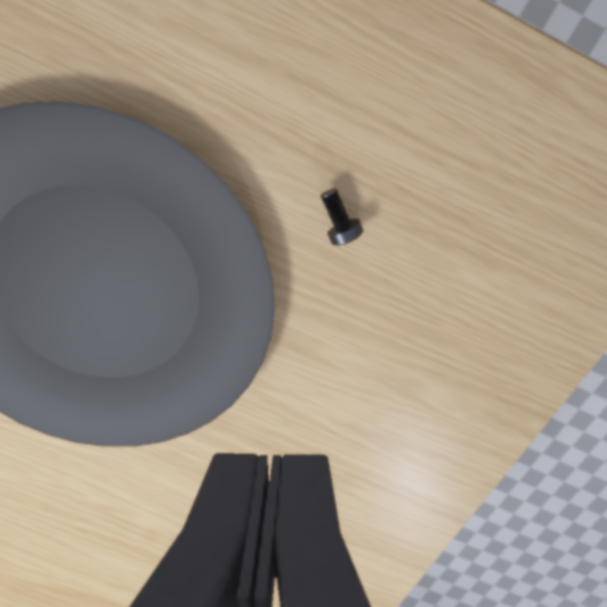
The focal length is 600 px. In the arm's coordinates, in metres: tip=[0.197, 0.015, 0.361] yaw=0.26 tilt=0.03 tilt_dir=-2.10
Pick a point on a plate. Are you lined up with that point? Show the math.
Plate: at (83, 275)
Going straight down, the gripper lands at: (318, 157)
Offset right in the image ≈ -0.159 m
Offset up in the image ≈ -0.081 m
Image right, in the arm's axes = (cos(yaw), sin(yaw)) = (cos(0.26), sin(0.26)) = (0.966, 0.257)
Image up, in the arm's axes = (-sin(yaw), cos(yaw)) = (-0.257, 0.966)
Move = offset right · image right + offset up · image up = -0.159 · (0.966, 0.257) + (-0.081) · (-0.257, 0.966) = (-0.133, -0.119) m
New position = tip + move = (0.197, 0.015) + (-0.133, -0.119) = (0.064, -0.104) m
Distance to move = √((-0.133)² + (-0.119)²) = 0.178 m
Lined up (within 0.02 m)? 0.178 ≥ 0.02, so no
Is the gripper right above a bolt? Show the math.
Bolt: at (340, 219)
Going straight down, the gripper lands at: (318, 157)
Offset right in the image ≈ 0.015 m
Offset up in the image ≈ -0.034 m
Image right, in the arm's axes = (cos(yaw), sin(yaw)) = (cos(0.26), sin(0.26)) = (0.966, 0.257)
Image up, in the arm's axes = (-sin(yaw), cos(yaw)) = (-0.257, 0.966)
Move = offset right · image right + offset up · image up = 0.015 · (0.966, 0.257) + (-0.034) · (-0.257, 0.966) = (0.023, -0.029) m
New position = tip + move = (0.197, 0.015) + (0.023, -0.029) = (0.220, -0.014) m
Distance to move = √(0.023² + (-0.029)²) = 0.037 m
Lined up (within 0.02 m)? 0.037 ≥ 0.02, so no
